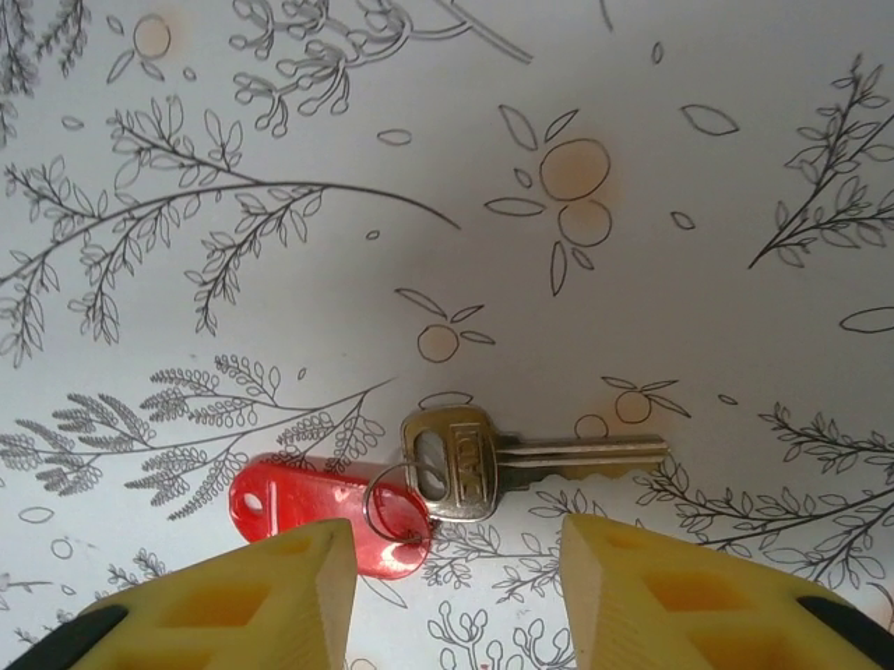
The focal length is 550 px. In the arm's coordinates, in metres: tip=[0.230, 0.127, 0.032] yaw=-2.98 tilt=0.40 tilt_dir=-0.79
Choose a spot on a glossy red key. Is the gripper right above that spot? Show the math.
Glossy red key: pixel (274, 496)
Spot straight below the gripper: (480, 495)
Gap right in the picture ≈ -0.047 m
Gap up in the picture ≈ -0.003 m
Picture right, in the arm's axes = (cos(yaw), sin(yaw)) = (cos(-2.98), sin(-2.98)) = (-0.987, -0.161)
Picture up, in the arm's axes = (-sin(yaw), cos(yaw)) = (0.161, -0.987)
Move = gap right × picture right + gap up × picture up = -0.047 × (-0.987, -0.161) + (-0.003) × (0.161, -0.987) = (0.046, 0.011) m
Target = tip + move = (0.230, 0.127) + (0.046, 0.011) = (0.276, 0.138) m
Length of the move = √(0.046² + 0.011²) = 0.047 m
Lined up (within 0.02 m)? 0.047 ≥ 0.02, so no
